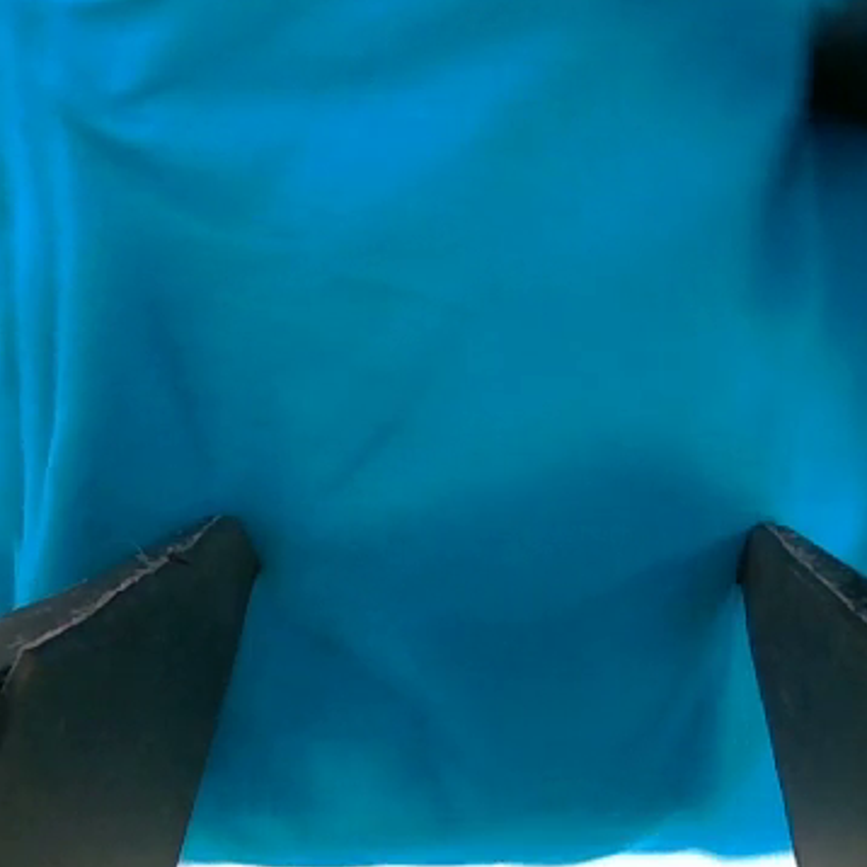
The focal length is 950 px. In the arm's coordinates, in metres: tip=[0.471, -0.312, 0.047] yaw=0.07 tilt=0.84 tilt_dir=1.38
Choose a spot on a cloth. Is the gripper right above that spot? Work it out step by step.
Cloth: at (422, 233)
Going straight down, the gripper lands at: (485, 541)
Offset right in the picture: about -0.011 m
Offset up in the picture: about 0.048 m
Picture right, in the arm's axes = (cos(yaw), sin(yaw)) = (cos(0.07), sin(0.07)) = (0.998, 0.070)
Picture up, in the arm's axes = (-sin(yaw), cos(yaw)) = (-0.070, 0.998)
Move = offset right * picture right + offset up * picture up = -0.011 * (0.998, 0.070) + 0.048 * (-0.070, 0.998) = (-0.014, 0.047) m
Target = tip + move = (0.471, -0.312) + (-0.014, 0.047) = (0.457, -0.265) m
Distance to move = sqrt((-0.014)^2 + 0.047^2) = 0.049 m
Lined up (within 0.02 m)? 0.049 >= 0.02, so no
